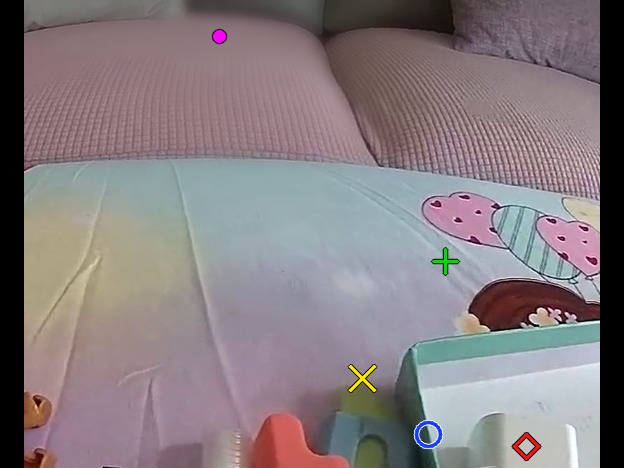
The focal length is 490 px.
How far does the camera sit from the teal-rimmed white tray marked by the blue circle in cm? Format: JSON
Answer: {"value_cm": 15.0}
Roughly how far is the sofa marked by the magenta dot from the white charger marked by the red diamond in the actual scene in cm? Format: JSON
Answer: {"value_cm": 62.0}
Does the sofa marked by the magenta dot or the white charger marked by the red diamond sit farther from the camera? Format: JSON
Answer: {"value": "sofa"}
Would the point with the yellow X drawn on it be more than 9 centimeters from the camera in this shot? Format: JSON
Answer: {"value": true}
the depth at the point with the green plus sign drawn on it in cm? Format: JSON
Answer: {"value_cm": 26.8}
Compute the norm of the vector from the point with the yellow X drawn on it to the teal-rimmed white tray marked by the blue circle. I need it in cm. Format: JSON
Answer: {"value_cm": 5.2}
